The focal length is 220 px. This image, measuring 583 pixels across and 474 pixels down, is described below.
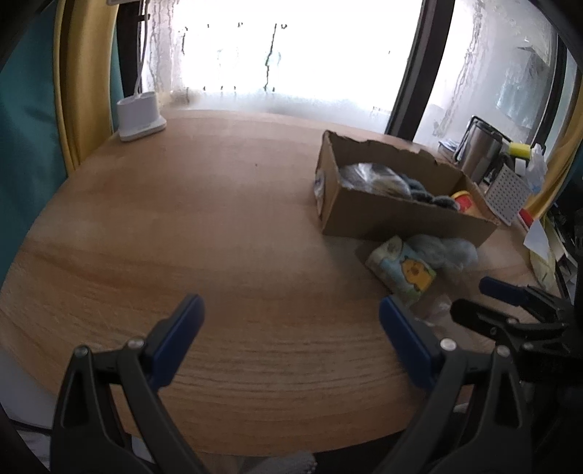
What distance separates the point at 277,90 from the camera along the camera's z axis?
19.70 inches

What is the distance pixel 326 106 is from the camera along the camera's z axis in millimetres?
540

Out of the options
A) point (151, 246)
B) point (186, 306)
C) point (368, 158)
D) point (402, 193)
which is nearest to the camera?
point (186, 306)

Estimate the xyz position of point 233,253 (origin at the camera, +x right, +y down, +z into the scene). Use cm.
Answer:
(-5.2, 1.6, 20.2)

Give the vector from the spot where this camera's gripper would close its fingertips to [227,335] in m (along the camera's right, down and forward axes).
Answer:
(-0.046, 0.039, 0.021)

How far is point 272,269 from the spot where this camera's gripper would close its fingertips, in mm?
69

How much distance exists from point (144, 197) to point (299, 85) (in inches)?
18.90

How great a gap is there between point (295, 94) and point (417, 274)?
1.759 ft

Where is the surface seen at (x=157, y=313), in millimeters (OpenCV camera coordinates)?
(-106, 62, 149)

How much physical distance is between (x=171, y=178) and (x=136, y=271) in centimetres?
14.7

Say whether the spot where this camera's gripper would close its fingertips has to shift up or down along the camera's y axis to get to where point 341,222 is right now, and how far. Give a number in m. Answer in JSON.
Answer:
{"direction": "up", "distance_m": 0.048}

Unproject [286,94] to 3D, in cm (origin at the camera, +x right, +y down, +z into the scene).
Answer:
(-0.8, -37.6, 51.1)

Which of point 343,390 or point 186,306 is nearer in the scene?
point 186,306

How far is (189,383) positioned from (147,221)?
6.77 inches

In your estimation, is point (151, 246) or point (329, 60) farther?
point (329, 60)

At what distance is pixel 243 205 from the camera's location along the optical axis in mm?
247

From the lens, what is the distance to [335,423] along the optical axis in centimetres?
11.5

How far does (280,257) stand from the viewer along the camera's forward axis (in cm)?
20.8

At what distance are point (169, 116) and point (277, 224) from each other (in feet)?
1.393

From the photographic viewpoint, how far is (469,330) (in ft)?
0.567

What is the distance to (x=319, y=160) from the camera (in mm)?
279

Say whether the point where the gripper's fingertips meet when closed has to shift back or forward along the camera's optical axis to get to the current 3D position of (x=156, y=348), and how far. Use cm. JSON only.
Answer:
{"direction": "back", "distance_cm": 6.7}

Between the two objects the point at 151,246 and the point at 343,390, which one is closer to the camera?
the point at 343,390

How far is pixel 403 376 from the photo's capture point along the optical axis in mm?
141

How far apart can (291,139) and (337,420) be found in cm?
41.8

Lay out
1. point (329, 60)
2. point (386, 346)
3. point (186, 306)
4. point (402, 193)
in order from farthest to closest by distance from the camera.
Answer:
point (329, 60) → point (402, 193) → point (386, 346) → point (186, 306)

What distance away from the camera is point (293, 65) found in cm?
44.7
